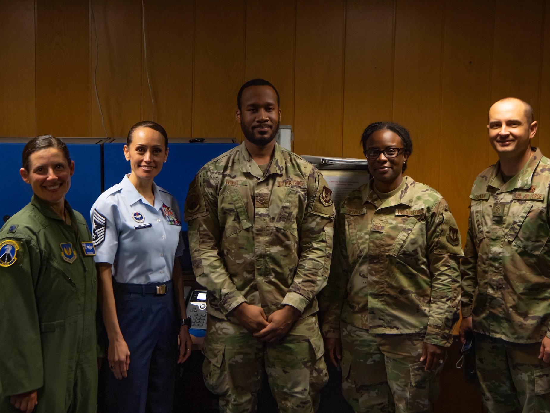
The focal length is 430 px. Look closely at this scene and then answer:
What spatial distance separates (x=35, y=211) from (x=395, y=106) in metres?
2.00

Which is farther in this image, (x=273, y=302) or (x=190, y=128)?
(x=190, y=128)

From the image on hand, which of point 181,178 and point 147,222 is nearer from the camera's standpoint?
point 147,222

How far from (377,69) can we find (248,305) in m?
1.67

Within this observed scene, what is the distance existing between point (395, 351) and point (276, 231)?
0.68 metres

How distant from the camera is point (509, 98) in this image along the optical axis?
1806 mm

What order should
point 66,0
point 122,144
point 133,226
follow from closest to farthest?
point 133,226 < point 122,144 < point 66,0

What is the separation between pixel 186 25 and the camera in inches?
94.8

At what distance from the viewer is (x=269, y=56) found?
97.3 inches

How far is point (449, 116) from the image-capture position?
8.45 ft

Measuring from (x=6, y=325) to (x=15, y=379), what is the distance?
16cm

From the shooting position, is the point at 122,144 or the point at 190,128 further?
the point at 190,128

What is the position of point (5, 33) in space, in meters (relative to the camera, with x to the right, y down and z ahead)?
(-1.46, -0.94, 2.31)

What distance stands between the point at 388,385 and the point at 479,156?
1533 mm

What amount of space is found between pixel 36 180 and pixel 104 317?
21.0 inches

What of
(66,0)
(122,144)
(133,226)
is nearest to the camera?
(133,226)

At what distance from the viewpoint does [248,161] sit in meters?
1.73

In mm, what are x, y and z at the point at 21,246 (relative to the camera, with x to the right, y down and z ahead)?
(-751, 117, 1267)

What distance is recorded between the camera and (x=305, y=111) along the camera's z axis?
2.53m

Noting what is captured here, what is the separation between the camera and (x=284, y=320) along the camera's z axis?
158 cm

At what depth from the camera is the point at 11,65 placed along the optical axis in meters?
2.33

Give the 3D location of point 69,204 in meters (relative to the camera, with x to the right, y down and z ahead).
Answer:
(-0.74, -0.01, 1.53)

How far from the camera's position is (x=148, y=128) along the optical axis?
1.67 meters
